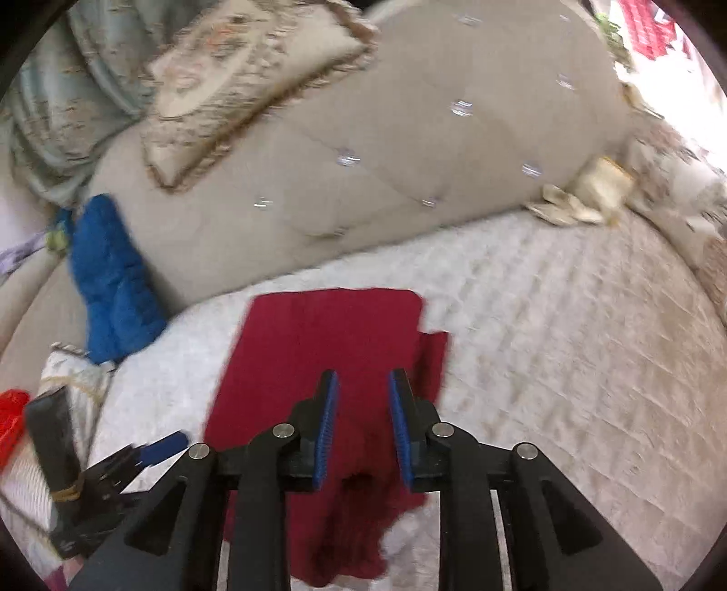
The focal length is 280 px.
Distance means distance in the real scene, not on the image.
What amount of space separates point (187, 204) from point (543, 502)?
60.7 cm

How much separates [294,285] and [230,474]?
38.5cm

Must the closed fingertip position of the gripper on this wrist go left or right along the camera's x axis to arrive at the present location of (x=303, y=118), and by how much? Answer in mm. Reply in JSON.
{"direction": "left", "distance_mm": 83}

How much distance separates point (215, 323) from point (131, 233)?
38.7cm

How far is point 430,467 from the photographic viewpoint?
0.218 feet

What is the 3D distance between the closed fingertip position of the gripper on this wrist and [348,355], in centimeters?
8.1

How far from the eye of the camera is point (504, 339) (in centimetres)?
21.8

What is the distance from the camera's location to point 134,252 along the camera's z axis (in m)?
0.53

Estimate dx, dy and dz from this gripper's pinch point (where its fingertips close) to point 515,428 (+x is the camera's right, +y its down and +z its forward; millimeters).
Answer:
(107, 51, 36)

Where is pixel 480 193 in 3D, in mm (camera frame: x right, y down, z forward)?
(159, -152, 338)

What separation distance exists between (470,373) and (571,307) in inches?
4.54

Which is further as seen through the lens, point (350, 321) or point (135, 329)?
point (135, 329)

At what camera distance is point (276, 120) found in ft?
1.07

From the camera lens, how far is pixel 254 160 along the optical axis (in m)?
0.37

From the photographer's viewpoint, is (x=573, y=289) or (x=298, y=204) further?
(x=298, y=204)

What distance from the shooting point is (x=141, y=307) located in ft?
1.75

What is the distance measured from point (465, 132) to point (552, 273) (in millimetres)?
197

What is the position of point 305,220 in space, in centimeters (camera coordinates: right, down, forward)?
(-8.8, -12.7, 40.3)

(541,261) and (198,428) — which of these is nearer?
(541,261)

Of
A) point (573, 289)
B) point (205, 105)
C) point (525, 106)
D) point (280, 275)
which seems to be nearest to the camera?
point (573, 289)

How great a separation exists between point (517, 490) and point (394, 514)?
13.5 centimetres

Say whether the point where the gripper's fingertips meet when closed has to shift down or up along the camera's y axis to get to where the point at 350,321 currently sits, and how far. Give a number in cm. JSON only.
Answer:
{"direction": "up", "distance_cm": 2.3}

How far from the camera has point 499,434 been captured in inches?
6.60

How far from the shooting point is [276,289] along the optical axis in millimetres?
449

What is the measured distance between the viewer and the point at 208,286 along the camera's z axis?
572mm

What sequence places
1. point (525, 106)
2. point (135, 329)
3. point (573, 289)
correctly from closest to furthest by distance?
point (573, 289) < point (525, 106) < point (135, 329)

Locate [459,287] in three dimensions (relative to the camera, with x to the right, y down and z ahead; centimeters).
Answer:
(10.0, -1.8, 28.2)
